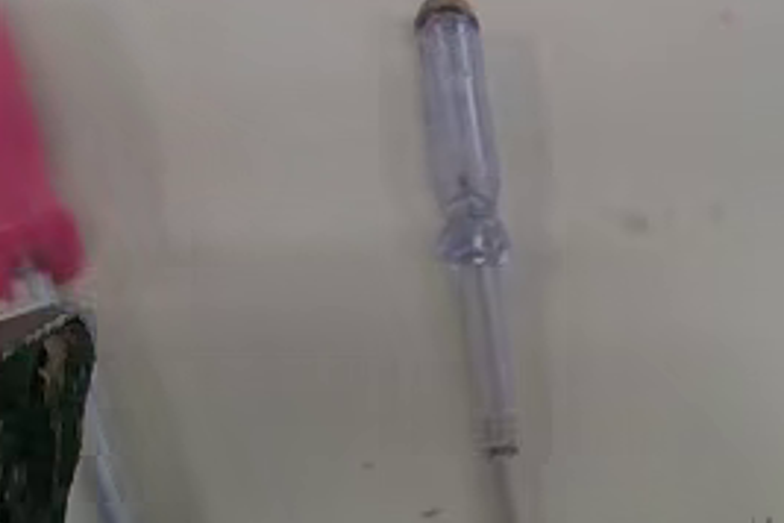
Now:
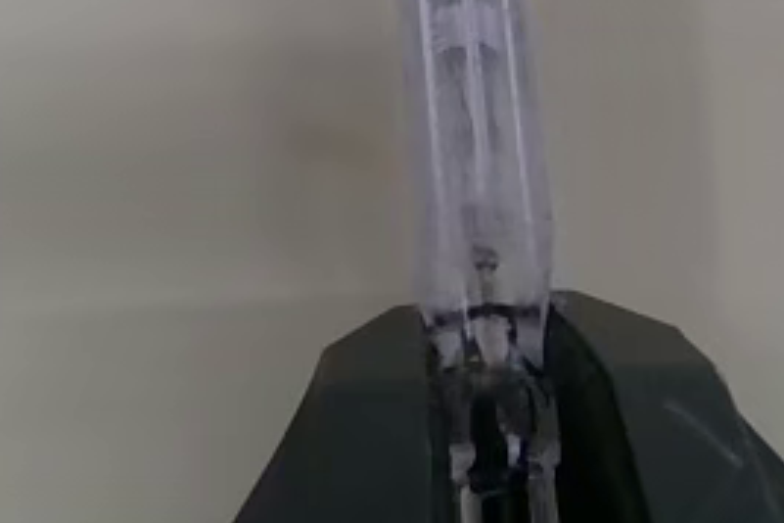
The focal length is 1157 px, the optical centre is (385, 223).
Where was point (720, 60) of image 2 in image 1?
out of view
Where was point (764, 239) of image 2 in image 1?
out of view
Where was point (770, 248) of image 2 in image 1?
out of view
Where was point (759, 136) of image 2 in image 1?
out of view
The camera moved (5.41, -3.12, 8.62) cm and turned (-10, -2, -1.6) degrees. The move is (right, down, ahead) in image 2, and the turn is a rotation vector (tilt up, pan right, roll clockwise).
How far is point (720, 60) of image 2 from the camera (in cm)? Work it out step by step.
Match in image 1: out of view, so can't triangulate
Estimated depth ≈ 12.7 cm
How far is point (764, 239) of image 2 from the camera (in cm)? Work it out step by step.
Match in image 1: out of view, so can't triangulate
Estimated depth ≈ 11.5 cm
